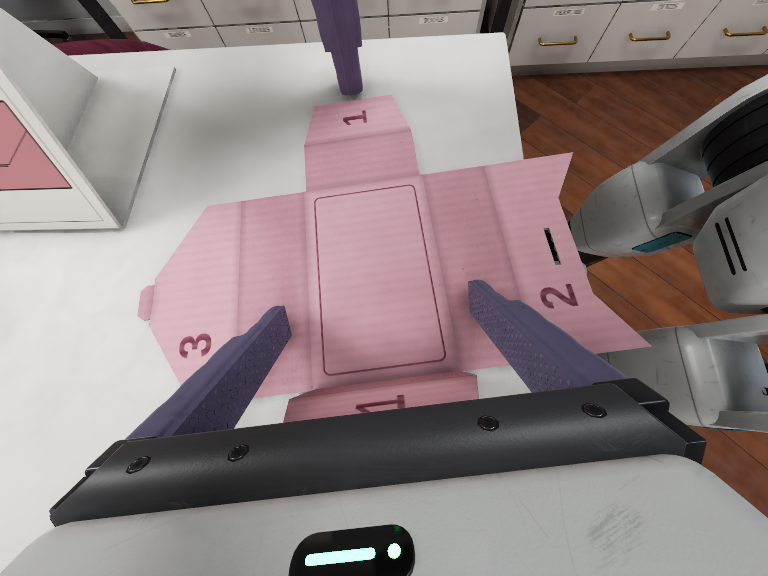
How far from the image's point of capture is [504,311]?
0.486ft

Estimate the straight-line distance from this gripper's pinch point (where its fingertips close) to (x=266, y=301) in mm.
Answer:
86

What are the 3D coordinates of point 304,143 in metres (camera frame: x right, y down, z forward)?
(-0.073, -0.133, 0.269)

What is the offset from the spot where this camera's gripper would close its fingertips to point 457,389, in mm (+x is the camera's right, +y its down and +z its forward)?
(38, 32, -74)

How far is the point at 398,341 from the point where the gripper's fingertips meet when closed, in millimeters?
27

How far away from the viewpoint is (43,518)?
0.188m

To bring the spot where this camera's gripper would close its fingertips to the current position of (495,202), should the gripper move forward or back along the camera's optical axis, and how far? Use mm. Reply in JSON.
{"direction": "forward", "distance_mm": 28}

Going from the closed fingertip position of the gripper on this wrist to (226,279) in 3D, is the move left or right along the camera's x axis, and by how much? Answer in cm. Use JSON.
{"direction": "left", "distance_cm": 11.9}

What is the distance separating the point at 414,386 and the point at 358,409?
0.106ft

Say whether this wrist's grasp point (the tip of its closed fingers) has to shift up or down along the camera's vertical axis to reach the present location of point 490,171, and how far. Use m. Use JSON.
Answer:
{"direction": "up", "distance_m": 0.112}

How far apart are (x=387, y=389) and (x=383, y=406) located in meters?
0.021

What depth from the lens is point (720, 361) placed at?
34.5cm

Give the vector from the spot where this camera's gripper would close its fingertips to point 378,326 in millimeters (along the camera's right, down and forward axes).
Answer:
(0, 13, 3)

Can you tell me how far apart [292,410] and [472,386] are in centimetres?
8.4

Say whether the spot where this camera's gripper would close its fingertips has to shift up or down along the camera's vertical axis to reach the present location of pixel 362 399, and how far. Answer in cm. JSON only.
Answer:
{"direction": "down", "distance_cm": 3.8}

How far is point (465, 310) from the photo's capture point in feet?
0.689

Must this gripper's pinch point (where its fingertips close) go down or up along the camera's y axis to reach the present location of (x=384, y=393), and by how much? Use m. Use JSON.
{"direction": "down", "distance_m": 0.036}

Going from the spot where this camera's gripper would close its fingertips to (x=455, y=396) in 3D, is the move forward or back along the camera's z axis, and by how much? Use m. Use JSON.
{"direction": "back", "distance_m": 0.082}

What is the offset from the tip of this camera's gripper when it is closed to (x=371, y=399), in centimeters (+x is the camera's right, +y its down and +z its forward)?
(-0.1, 3.7, -7.2)

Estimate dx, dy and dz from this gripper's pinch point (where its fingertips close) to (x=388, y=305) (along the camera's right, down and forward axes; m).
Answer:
(0.008, -0.002, 0.007)
